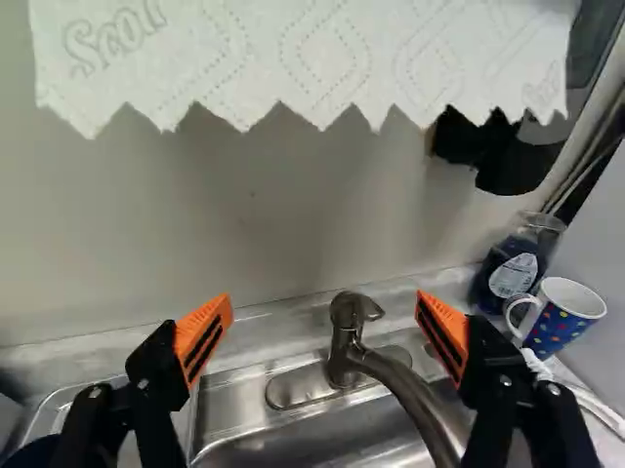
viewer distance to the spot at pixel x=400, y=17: 8.1 centimetres
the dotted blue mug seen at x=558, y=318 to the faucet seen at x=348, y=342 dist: 33.7 centimetres
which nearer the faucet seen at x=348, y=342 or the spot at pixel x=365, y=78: The spot at pixel x=365, y=78
